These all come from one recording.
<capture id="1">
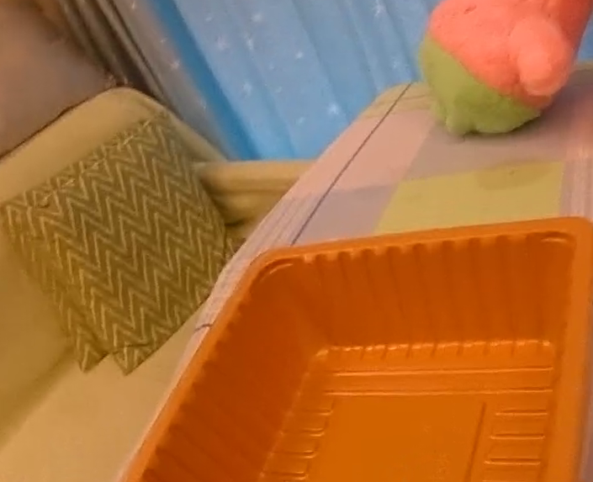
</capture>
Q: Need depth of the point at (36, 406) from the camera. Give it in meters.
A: 1.24
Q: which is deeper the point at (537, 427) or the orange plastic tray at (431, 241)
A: orange plastic tray at (431, 241)
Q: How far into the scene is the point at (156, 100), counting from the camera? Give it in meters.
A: 1.51
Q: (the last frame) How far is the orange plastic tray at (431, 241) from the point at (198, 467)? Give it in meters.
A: 0.18
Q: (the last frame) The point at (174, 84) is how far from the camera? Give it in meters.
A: 1.46
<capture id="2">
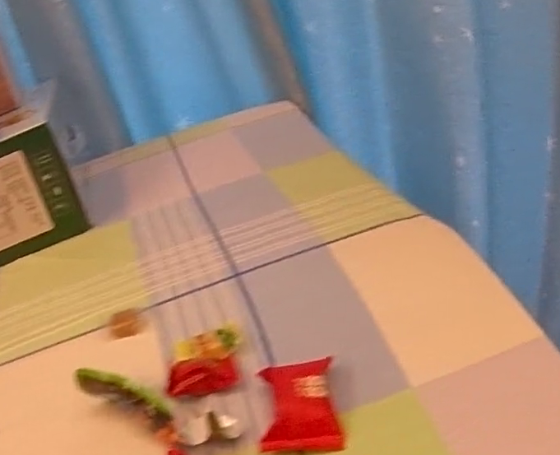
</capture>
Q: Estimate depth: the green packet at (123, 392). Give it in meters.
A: 0.37
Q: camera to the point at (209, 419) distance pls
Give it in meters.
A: 0.34
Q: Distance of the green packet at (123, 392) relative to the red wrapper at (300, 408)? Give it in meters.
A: 0.11
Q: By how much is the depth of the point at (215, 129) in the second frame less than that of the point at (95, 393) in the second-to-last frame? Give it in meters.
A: 0.34
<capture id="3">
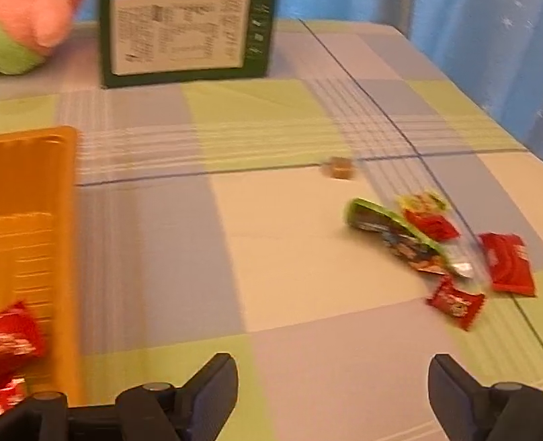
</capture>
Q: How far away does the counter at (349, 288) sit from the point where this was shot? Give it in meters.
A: 0.38
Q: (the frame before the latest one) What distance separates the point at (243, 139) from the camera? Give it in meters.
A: 0.76
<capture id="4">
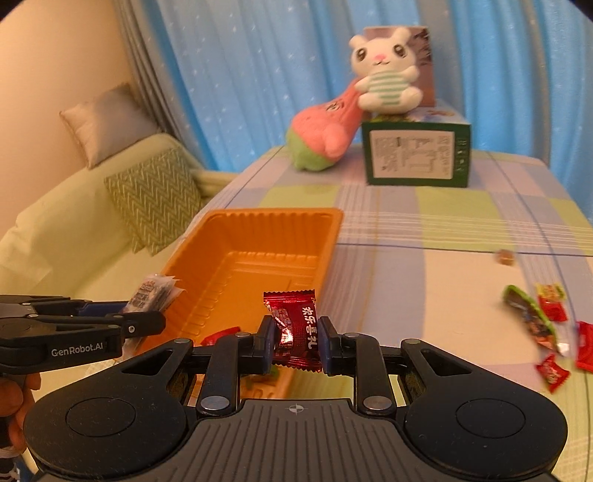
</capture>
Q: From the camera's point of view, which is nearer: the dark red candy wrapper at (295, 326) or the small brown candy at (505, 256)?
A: dark red candy wrapper
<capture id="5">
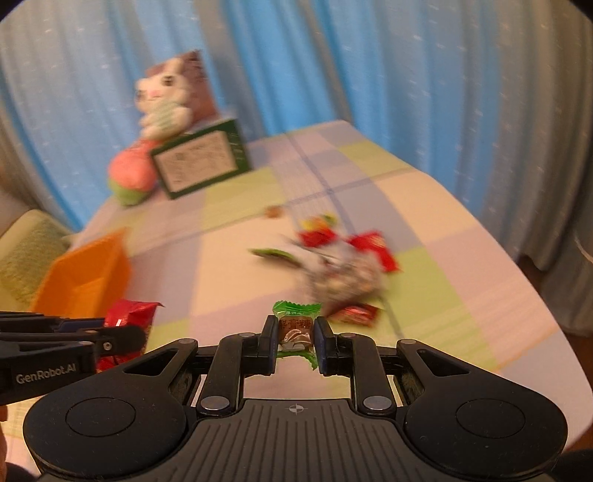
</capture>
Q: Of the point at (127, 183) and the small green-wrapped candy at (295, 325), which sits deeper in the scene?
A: point at (127, 183)
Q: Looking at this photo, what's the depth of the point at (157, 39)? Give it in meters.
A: 0.60
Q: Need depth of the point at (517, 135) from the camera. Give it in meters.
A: 0.68
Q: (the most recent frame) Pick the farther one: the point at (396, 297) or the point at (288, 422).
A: point at (396, 297)
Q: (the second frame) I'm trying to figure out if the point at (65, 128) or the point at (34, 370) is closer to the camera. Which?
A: point at (34, 370)
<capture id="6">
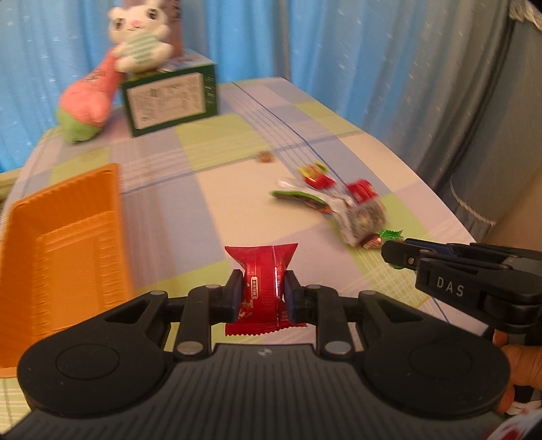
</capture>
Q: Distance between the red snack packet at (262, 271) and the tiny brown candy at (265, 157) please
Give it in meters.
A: 0.33
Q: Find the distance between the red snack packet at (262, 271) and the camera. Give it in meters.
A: 0.13
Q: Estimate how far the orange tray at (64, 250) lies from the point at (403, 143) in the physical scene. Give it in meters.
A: 1.33
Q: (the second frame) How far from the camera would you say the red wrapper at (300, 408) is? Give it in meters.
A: 0.34
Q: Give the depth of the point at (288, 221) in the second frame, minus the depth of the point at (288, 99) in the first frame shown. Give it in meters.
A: -0.78
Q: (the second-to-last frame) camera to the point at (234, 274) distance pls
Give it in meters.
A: 0.36
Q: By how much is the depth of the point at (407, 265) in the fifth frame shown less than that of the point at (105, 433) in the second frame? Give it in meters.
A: 0.07
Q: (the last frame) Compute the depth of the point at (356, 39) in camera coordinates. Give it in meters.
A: 0.68
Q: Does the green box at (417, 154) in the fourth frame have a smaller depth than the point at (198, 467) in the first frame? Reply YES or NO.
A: NO
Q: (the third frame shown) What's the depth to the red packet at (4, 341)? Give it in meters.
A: 0.27
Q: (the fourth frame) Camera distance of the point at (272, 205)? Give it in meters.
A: 0.53
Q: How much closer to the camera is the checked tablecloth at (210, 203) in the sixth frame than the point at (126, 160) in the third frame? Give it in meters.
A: 0.09
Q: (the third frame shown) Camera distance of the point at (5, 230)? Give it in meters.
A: 0.38
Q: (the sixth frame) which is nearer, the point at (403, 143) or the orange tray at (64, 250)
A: orange tray at (64, 250)
